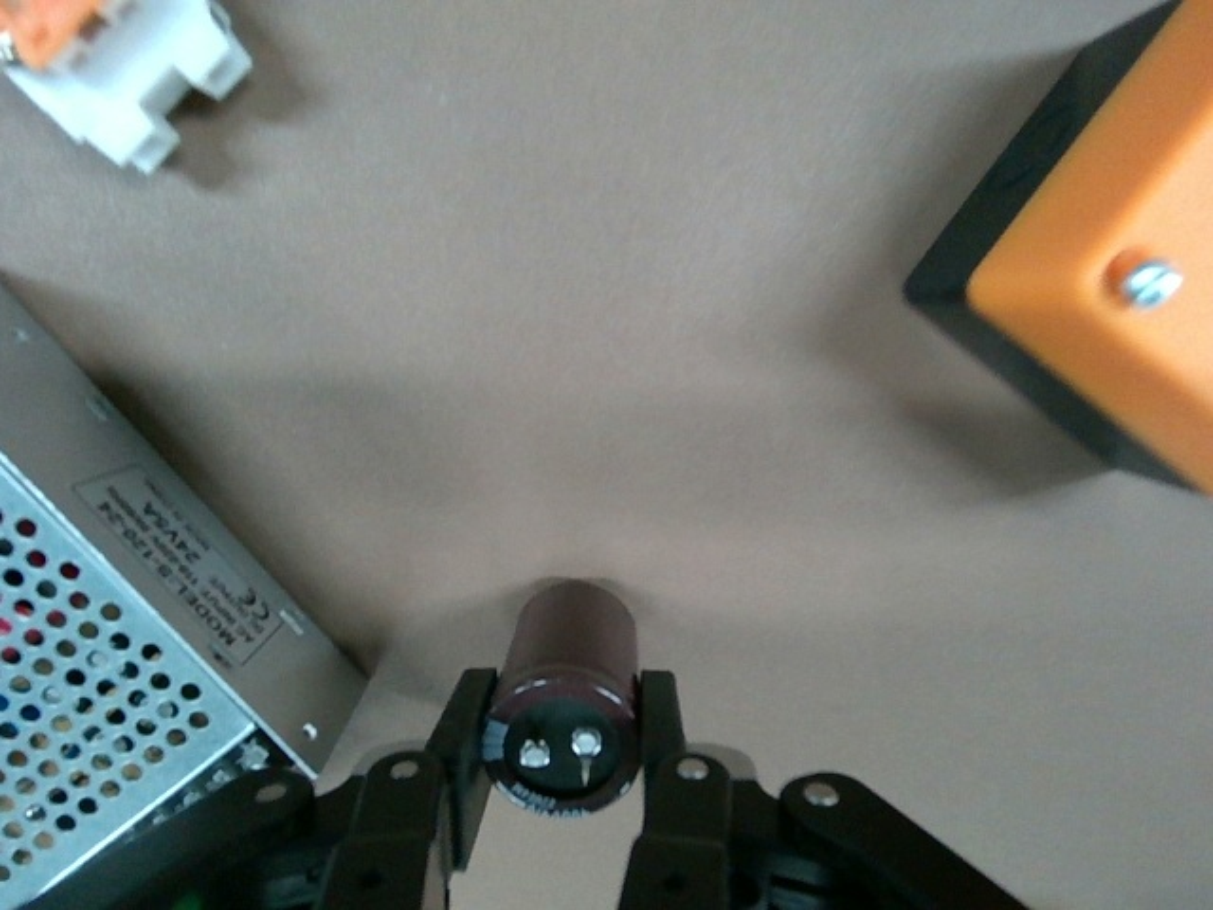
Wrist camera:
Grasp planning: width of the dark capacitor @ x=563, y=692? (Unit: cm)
2.7 cm.
